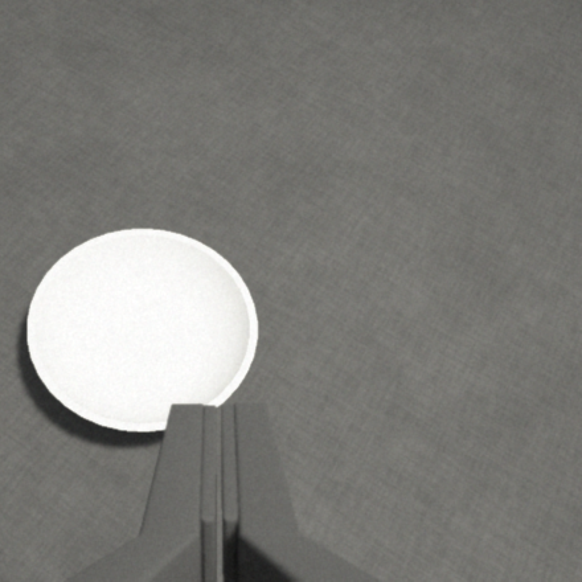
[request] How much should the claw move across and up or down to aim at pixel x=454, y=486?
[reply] Right: 0.097 m, then down: 0.124 m.
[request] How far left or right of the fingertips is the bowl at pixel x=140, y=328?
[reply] Left: 0.034 m.
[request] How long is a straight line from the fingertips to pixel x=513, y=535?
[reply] 0.225 m.
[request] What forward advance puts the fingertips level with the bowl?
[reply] 0.190 m.
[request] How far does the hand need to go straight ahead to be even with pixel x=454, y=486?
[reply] 0.148 m.
